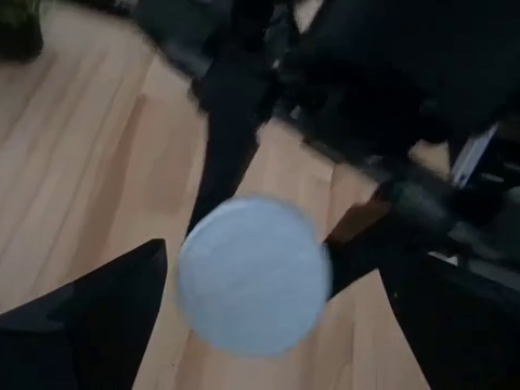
The gripper tips — how far from the cap @ (251, 275) (cm)?
That's about 1.5 cm.
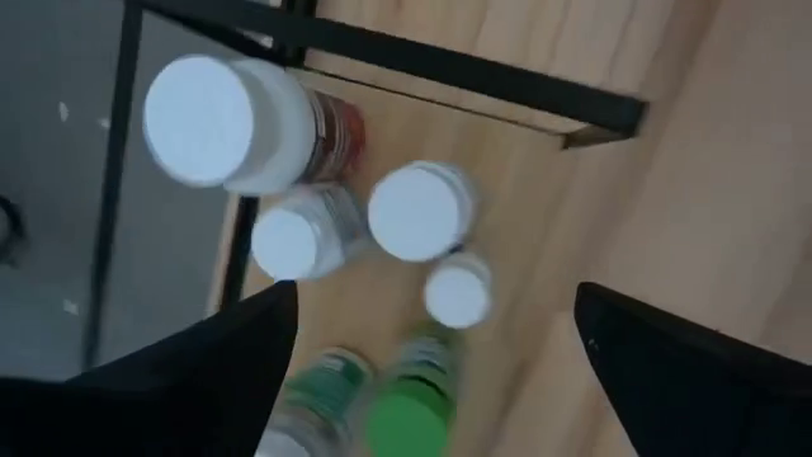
The gripper tips — how far from the white caps @ (419, 212) (cm)?
That's about 8.0 cm.
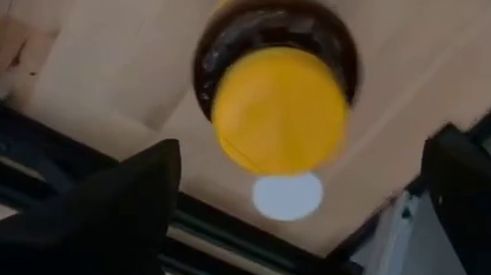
The gripper tips — how far from the amber bottle @ (276, 76) (cm)?
That's about 2.9 cm.
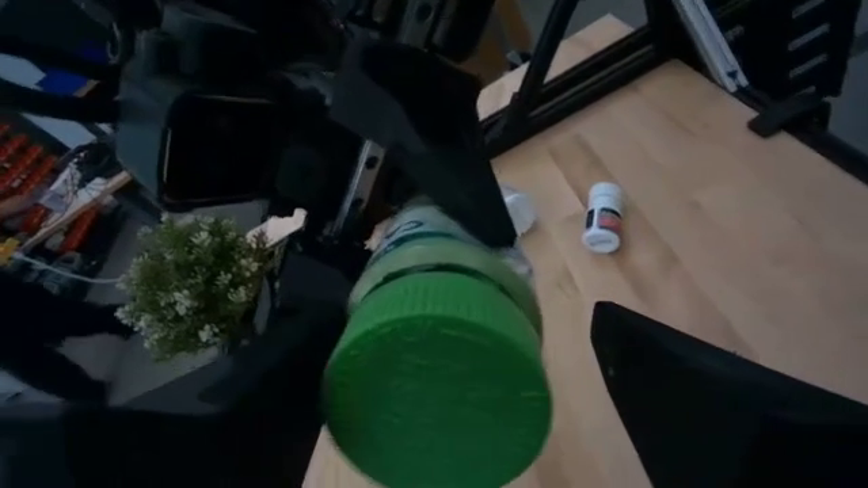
The gripper tips — how far from the green cap @ (437, 397) (cm)?
That's about 3.3 cm.
